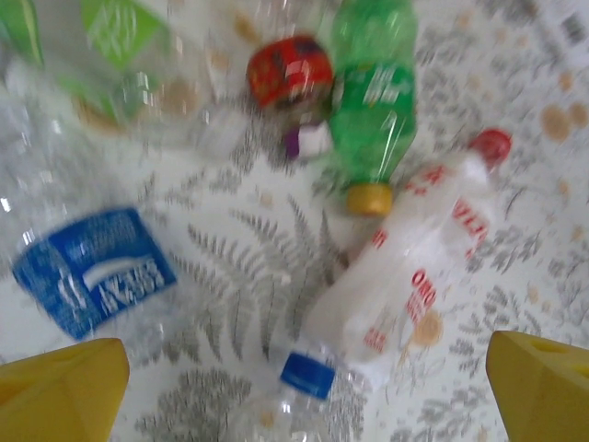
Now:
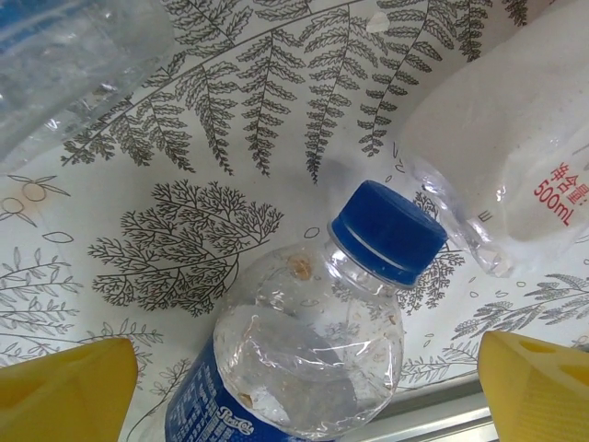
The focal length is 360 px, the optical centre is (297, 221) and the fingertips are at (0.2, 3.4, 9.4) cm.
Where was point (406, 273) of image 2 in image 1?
[320, 390]
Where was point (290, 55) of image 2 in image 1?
[248, 299]
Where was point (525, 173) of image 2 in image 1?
[355, 333]
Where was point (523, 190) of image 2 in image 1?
[357, 340]
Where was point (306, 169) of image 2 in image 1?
[261, 354]
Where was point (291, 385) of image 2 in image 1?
out of view
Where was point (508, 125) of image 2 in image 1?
[342, 314]
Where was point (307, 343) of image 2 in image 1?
out of view
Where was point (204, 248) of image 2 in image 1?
[206, 412]
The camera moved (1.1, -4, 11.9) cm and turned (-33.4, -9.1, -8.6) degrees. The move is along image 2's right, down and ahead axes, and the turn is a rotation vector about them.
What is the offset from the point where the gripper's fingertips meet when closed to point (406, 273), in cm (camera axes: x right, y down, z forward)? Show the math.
Match in image 1: (320, 390)
Lens distortion: small
With the camera's turn undone = (320, 390) rotated by (33.4, 9.1, 8.6) degrees = (367, 176)
Shift in y = 176 − 273 = -97 px
Pixels from centre = 176 − 221 = -45 px
Depth = (focal length × move down − pixels from centre × move ahead) ÷ shift = (360 × (-4) − (-45) × 11.9) ÷ (-97) = (-1440 − (-535.5)) ÷ (-97) = -904.5 ÷ (-97) = 9.3 cm
Right of the camera = (x − centre x) × depth ÷ focal length = (406 − 297) × 9.3 ÷ 360 = 2.8 cm
Down from the camera = (y − centre y) × depth ÷ focal length = (273 − 221) × 9.3 ÷ 360 = 1.3 cm
Offset = (right, down, depth) − fingertips = (2.8, 1.3, 9.3) − (0.2, 3.4, 9.4) = (2.6, -2.1, -0.1) cm
If I closed now, would that point be between the fingertips? no
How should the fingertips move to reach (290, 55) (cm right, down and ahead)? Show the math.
Match in image 1: (248, 299)
Lens distortion: small, but the shift is too small to rely on once the turn is undone
Estimated depth ≈ 11.1 cm
Right of the camera = (x − centre x) × depth ÷ focal length = (290 − 297) × 11.1 ÷ 360 = -0.2 cm
Down from the camera = (y − centre y) × depth ÷ focal length = (55 − 221) × 11.1 ÷ 360 = -5.1 cm
Offset = (right, down, depth) − fingertips = (-0.2, -5.1, 11.1) − (0.2, 3.4, 9.4) = (-0.4, -8.5, 1.7) cm
If I closed now, would that point be between the fingertips? no
